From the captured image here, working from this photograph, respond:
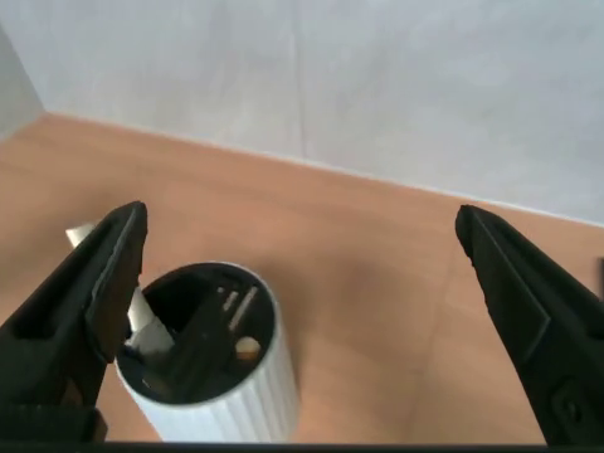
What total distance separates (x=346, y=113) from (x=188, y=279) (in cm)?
46.0

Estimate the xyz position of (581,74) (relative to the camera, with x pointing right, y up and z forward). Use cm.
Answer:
(36.2, 19.7, 55.8)

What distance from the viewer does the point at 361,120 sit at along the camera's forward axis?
0.738m

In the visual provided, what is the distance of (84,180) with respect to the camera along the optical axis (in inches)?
35.77

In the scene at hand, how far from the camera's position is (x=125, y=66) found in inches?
34.63

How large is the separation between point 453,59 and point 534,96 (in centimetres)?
12.2

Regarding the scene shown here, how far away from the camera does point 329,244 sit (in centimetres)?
72.0

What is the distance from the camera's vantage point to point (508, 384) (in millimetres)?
532

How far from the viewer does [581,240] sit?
0.695 meters

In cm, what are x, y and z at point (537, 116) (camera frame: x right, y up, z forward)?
(33.9, 15.9, 61.7)

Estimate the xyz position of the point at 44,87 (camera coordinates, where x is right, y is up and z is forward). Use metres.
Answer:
(-0.694, 0.376, 1.064)

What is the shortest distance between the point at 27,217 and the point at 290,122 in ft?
1.933

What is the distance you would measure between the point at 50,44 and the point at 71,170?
303 mm

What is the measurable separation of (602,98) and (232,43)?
57.0cm

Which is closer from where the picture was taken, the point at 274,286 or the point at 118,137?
the point at 274,286

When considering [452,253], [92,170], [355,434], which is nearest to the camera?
[355,434]

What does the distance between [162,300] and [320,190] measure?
18.90 inches

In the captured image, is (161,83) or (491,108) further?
(161,83)

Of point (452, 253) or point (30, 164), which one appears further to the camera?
point (30, 164)

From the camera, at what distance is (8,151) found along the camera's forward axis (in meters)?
1.008

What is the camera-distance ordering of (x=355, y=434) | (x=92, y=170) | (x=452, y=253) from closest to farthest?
(x=355, y=434), (x=452, y=253), (x=92, y=170)

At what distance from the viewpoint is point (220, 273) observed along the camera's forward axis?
0.413 m

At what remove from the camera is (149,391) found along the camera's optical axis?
1.078ft
